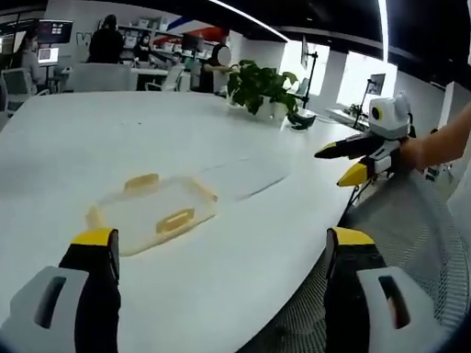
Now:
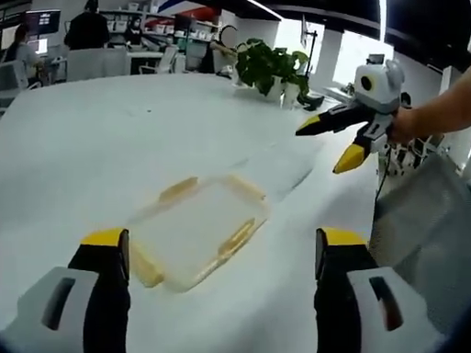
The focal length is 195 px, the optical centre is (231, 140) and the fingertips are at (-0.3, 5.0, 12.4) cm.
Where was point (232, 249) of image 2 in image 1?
[171, 232]
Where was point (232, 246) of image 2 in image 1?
[170, 229]
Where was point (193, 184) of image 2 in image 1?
[154, 180]
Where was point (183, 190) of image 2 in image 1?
[145, 184]
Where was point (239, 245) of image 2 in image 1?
[179, 231]
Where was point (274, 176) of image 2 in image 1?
[237, 183]
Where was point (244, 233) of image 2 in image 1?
[182, 220]
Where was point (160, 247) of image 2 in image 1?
[116, 223]
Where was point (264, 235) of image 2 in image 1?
[206, 228]
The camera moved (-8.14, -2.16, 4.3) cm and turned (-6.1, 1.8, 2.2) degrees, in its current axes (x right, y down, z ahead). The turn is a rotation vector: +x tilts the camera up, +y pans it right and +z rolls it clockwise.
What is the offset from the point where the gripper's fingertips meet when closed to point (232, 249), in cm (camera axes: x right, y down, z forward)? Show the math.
Same point in image 1: (171, 232)
Lens distortion: too large to triangulate
Estimated depth ≈ 18.4 cm
Right of the camera ≈ 0.1 cm
Down from the camera ≈ 11.6 cm
Offset = (right, down, depth) − fingertips = (0.1, 11.6, 18.4) − (-0.3, 5.0, 12.4) = (0.4, 6.6, 6.0) cm
Would closing now pinch that exact spot? no
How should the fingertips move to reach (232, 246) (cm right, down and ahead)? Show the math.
Same point in image 1: (170, 229)
Lens distortion: too large to triangulate
Estimated depth ≈ 18.3 cm
Right of the camera ≈ 0.1 cm
Down from the camera ≈ 11.2 cm
Offset = (right, down, depth) − fingertips = (0.1, 11.2, 18.3) − (-0.3, 5.0, 12.4) = (0.4, 6.2, 5.9) cm
Would closing now pinch that exact spot? no
